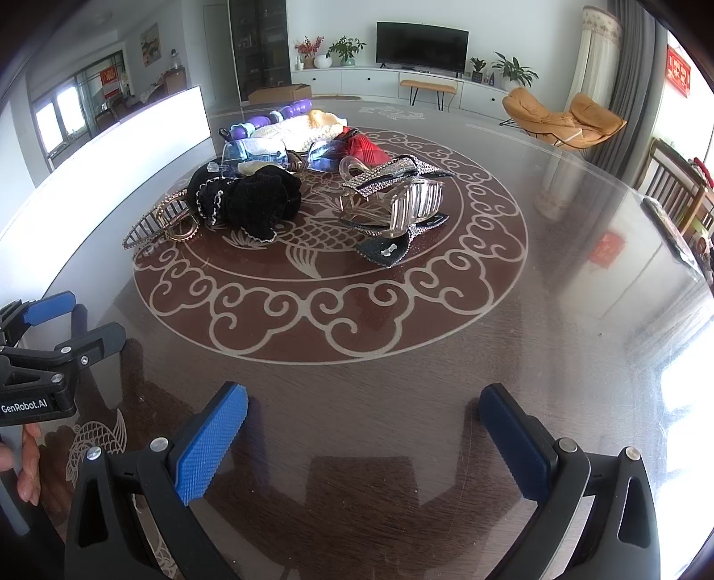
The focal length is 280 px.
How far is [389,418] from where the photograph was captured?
0.363ft

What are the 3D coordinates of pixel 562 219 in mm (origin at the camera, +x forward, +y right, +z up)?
(206, 196, 85)

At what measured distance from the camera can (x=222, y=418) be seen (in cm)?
8.6

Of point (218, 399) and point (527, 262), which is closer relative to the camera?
point (218, 399)

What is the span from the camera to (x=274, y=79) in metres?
2.28

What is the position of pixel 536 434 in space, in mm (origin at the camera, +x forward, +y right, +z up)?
(68, 55, -41)

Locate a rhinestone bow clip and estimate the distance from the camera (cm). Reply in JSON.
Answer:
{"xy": [397, 196], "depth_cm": 12.7}

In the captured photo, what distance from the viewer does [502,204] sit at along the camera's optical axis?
8.31 inches

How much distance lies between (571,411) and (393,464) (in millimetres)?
98

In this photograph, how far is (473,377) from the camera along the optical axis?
121 mm

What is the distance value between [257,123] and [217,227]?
126 mm

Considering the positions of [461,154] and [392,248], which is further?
[461,154]

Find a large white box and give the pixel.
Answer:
(112, 152)

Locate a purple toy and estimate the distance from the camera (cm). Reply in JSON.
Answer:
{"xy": [268, 119], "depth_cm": 23.1}

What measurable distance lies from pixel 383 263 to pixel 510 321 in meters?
0.08

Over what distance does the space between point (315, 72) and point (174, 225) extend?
122.42 inches

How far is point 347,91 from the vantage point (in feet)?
7.23

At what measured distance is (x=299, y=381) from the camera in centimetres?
12.1

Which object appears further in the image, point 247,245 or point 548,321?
point 247,245

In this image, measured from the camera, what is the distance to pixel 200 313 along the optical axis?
14.2cm

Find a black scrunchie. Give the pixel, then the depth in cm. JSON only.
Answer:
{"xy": [250, 201], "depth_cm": 15.8}
